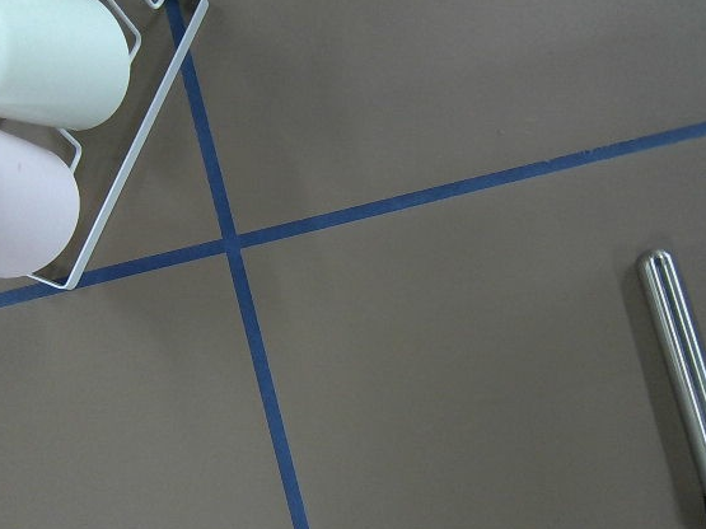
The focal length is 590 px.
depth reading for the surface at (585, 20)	44.2 cm
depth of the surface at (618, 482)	41.0 cm
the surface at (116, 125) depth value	41.1 cm
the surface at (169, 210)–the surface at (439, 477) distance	26.2 cm
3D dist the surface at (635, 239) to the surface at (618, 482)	17.3 cm
